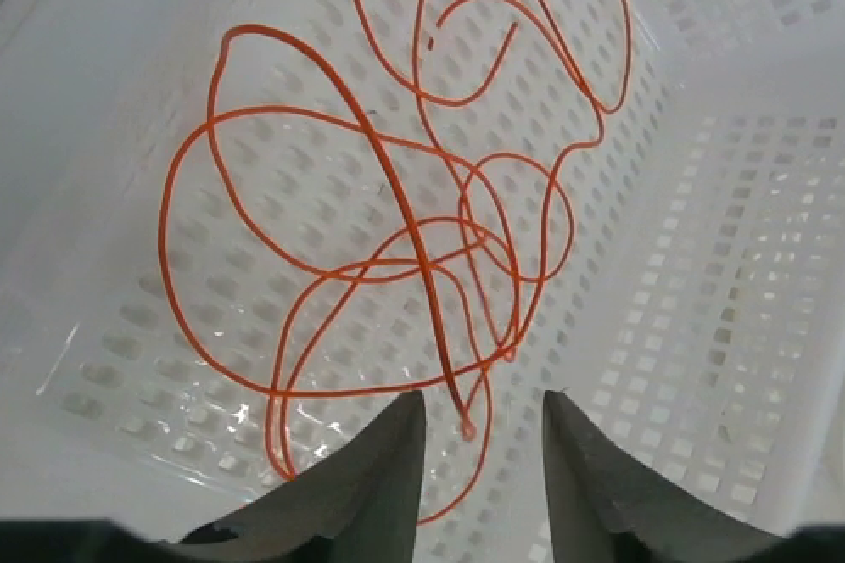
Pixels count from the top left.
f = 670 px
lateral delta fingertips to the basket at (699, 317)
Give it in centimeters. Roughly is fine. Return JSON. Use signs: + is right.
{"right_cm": 10}
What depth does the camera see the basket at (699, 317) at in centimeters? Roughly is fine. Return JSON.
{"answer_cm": 30}
